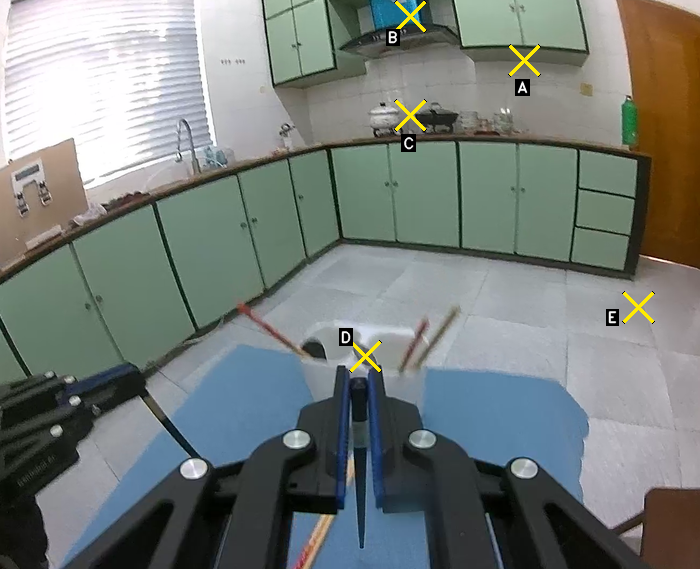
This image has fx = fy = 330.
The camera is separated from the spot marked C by 2.3 meters.
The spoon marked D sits 0.4 meters from the camera.
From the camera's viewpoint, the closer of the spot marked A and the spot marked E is the spot marked E.
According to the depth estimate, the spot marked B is 1.6 meters from the camera.
